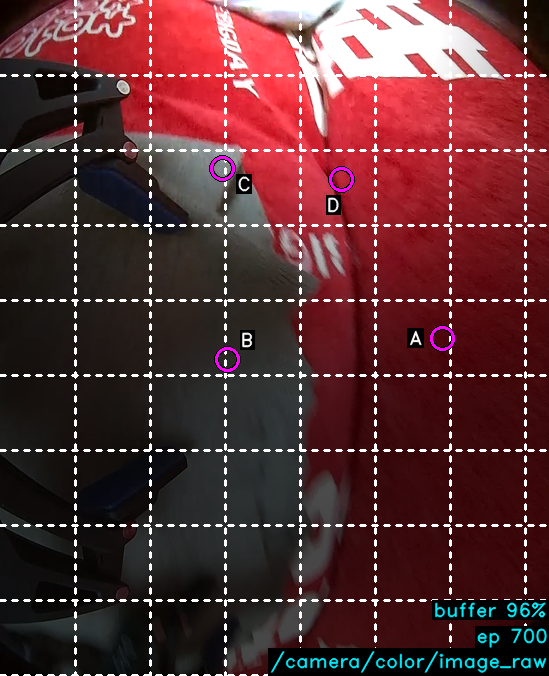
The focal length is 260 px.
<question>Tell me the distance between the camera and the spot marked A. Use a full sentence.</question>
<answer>Relative to the camera, the spot marked A sits at a depth of 132 millimetres.</answer>
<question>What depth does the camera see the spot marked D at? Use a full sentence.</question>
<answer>The depth of the spot marked D is 207 millimetres.</answer>
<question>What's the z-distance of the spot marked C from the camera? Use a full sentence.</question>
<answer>The distance from the camera to the spot marked C comes out to 132 millimetres.</answer>
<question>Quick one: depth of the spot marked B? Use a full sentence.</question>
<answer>The spot marked B lies at roughly 144 millimetres from the camera.</answer>
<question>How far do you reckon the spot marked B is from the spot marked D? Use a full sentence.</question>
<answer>The vector from the spot marked B to the spot marked D has a length of 201 millimetres.</answer>
